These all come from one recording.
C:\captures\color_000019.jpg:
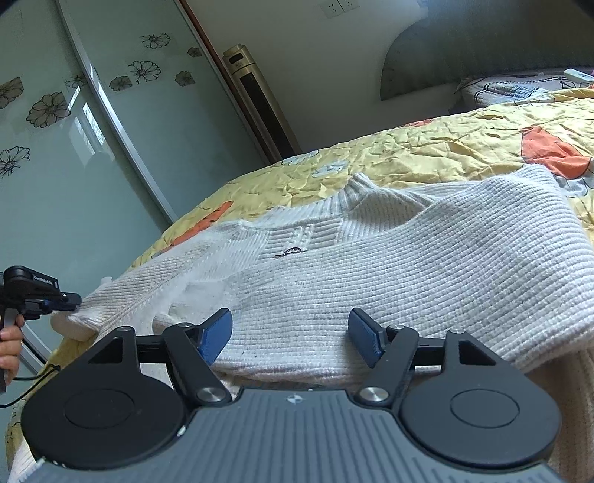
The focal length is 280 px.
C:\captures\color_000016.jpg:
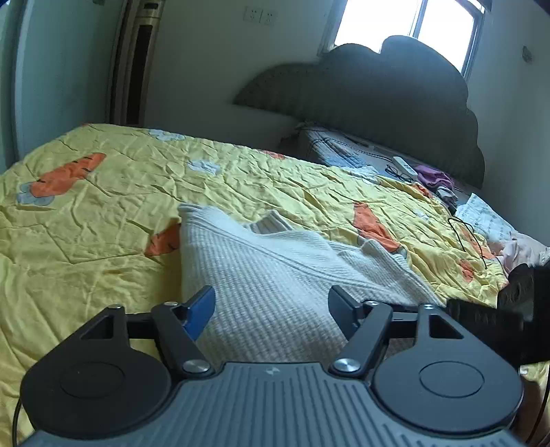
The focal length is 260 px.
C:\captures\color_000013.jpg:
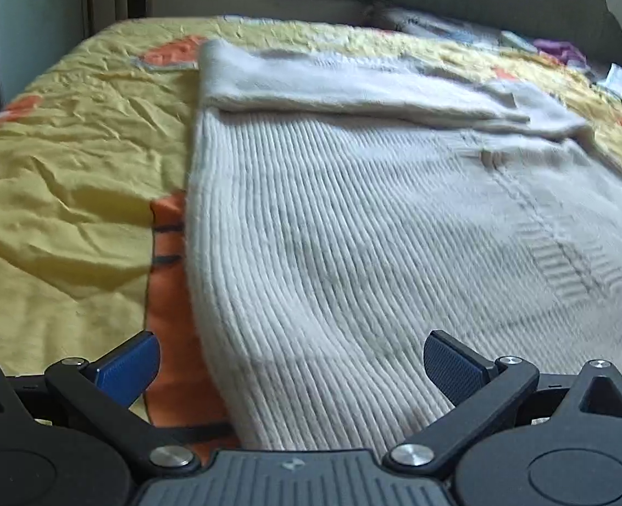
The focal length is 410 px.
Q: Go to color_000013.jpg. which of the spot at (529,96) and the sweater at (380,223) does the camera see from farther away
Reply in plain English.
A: Measured from the camera, the farther of the spot at (529,96) and the sweater at (380,223) is the spot at (529,96).
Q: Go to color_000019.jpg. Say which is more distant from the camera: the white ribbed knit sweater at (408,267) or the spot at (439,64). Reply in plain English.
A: Comparing the spot at (439,64) and the white ribbed knit sweater at (408,267), the more distant object is the spot at (439,64).
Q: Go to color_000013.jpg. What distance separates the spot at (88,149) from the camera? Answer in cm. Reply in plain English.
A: The distance between the lens and the spot at (88,149) is 27.8 cm.
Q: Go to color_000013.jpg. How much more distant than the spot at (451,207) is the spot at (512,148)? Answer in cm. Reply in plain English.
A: Taking the spot at (451,207) as the reference, the spot at (512,148) is farther away by 9.2 cm.
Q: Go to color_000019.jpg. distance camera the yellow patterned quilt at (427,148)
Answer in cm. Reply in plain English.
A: In camera coordinates, the yellow patterned quilt at (427,148) has a depth of 34.5 cm.
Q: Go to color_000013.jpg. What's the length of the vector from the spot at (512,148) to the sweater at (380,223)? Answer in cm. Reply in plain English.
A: The distance from the spot at (512,148) to the sweater at (380,223) is 21.1 cm.
